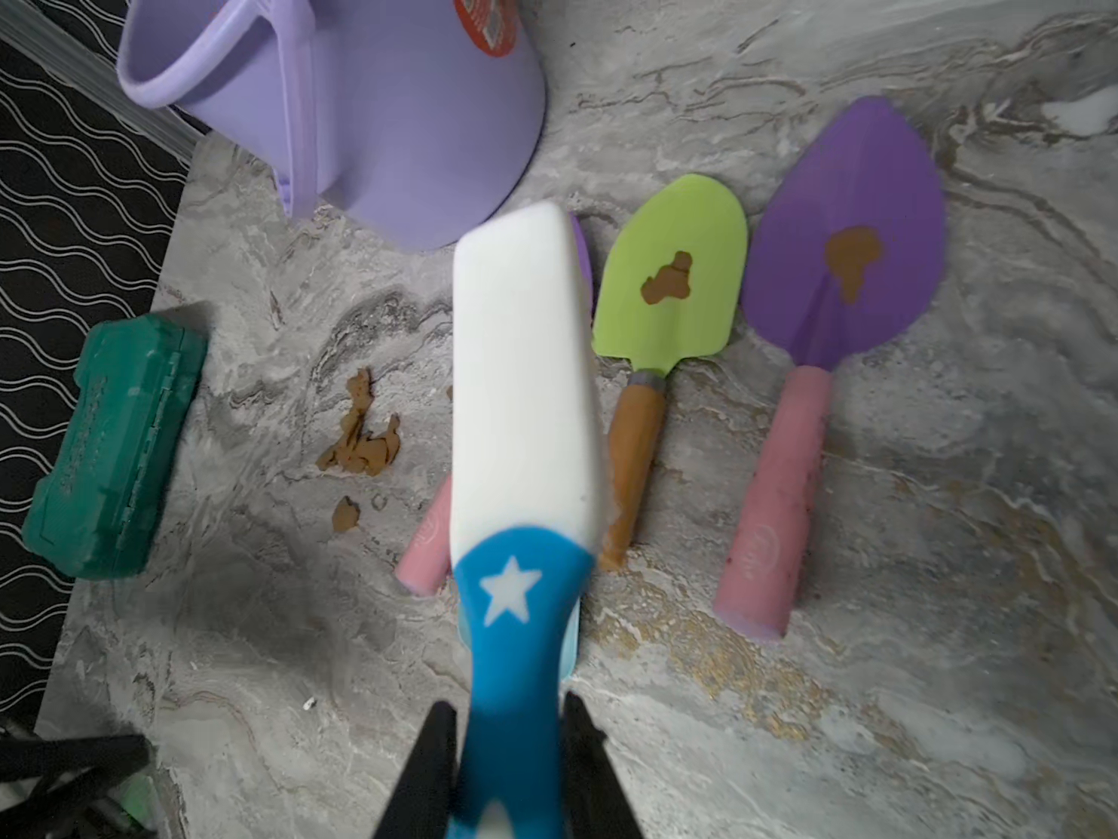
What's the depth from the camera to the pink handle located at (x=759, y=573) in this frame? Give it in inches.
7.2
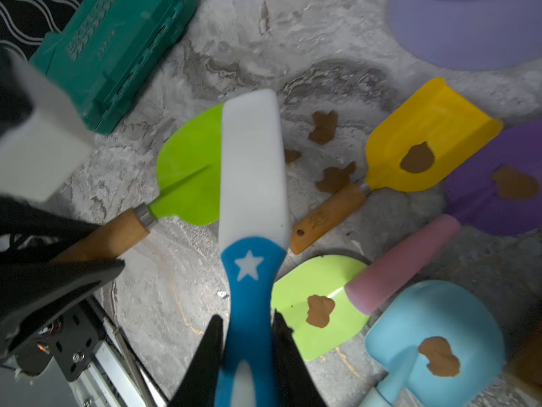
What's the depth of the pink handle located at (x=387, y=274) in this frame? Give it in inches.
6.9
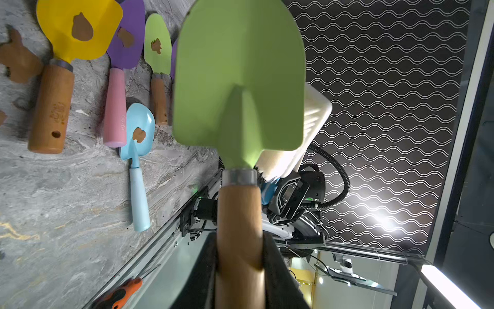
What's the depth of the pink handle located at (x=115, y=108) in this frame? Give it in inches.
9.0
